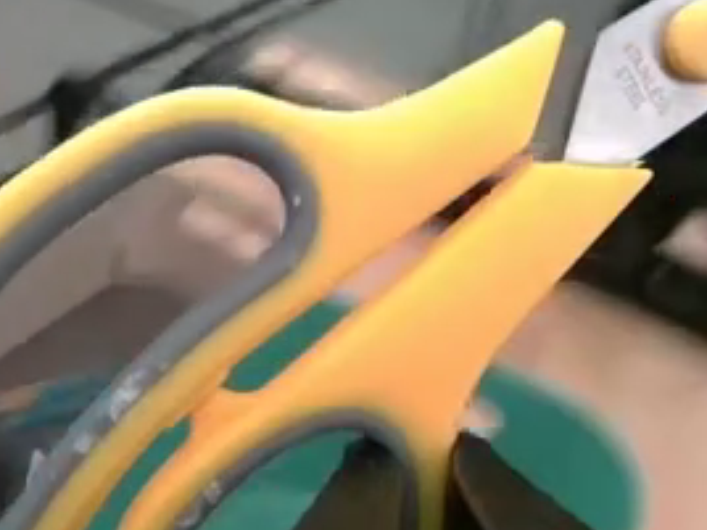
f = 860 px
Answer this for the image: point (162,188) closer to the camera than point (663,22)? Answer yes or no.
No.

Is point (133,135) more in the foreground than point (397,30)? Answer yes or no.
Yes.

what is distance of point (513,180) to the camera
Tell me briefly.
Its depth is about 0.100 m.

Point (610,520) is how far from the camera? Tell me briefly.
Somewhere near 0.333 m.

